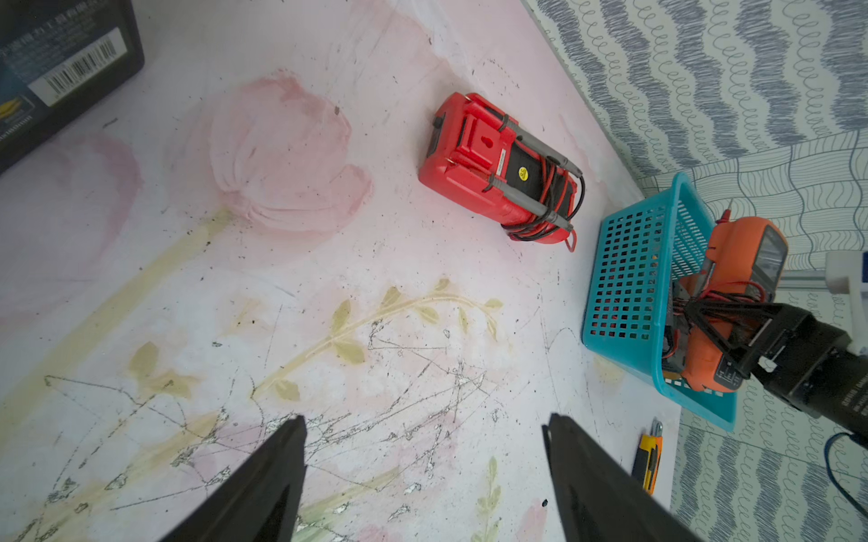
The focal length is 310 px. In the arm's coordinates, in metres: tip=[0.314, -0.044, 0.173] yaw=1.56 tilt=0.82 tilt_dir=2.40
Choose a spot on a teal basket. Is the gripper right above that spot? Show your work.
Teal basket: at (655, 235)
Spot straight below the gripper: (304, 357)
Offset right in the picture ~ 0.400 m
Offset up in the picture ~ 0.113 m
Picture right, in the arm's axes = (cos(yaw), sin(yaw)) = (cos(1.56), sin(1.56)) = (0.011, 1.000)
Picture up, in the arm's axes = (-sin(yaw), cos(yaw)) = (-1.000, 0.011)
Move = offset right * picture right + offset up * picture up = 0.400 * (0.011, 1.000) + 0.113 * (-1.000, 0.011) = (-0.109, 0.401) m
Goal = tip + move = (0.314, -0.044) + (-0.109, 0.401) = (0.205, 0.357) m
Length of the move = sqrt((-0.109)**2 + 0.401**2) = 0.416 m
Lined up (within 0.02 m)? 0.416 >= 0.02, so no
